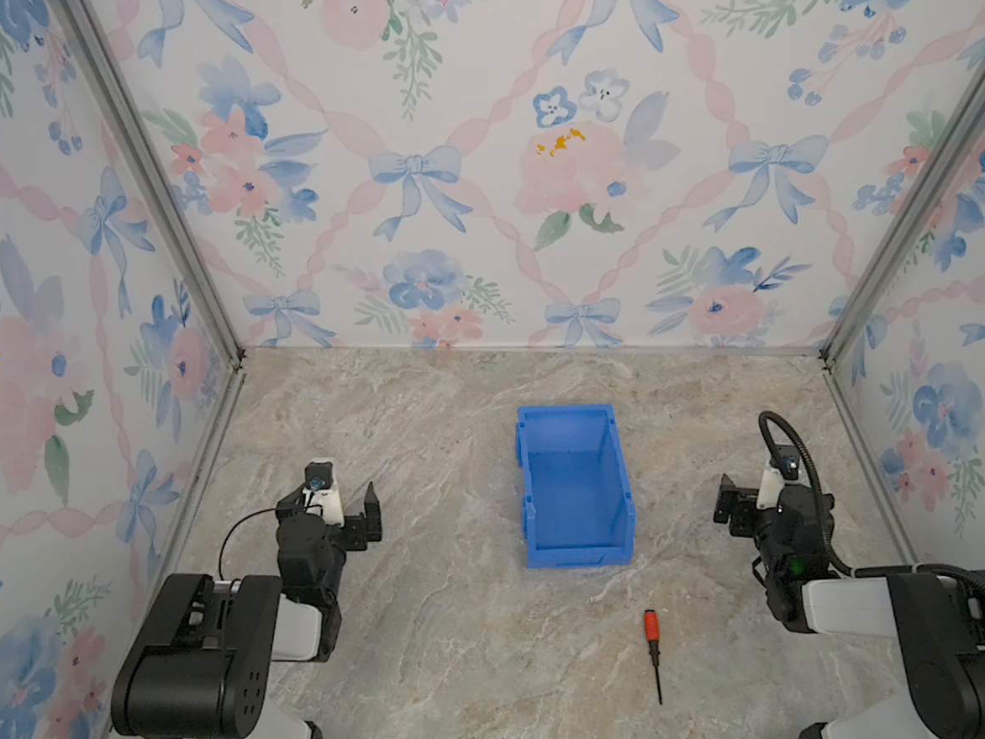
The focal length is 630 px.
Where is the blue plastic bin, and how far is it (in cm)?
(576, 499), 101.4 cm
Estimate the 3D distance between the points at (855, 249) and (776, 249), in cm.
13.5
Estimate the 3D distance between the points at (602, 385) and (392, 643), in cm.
58.7
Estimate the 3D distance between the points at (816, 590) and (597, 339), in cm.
68.1
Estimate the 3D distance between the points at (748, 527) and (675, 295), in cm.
47.9
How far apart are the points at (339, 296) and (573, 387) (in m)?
0.47
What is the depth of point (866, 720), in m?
0.60
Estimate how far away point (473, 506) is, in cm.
101.2
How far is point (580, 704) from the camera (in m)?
0.83
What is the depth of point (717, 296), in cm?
116.2
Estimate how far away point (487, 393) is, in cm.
116.6
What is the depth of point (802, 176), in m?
0.98
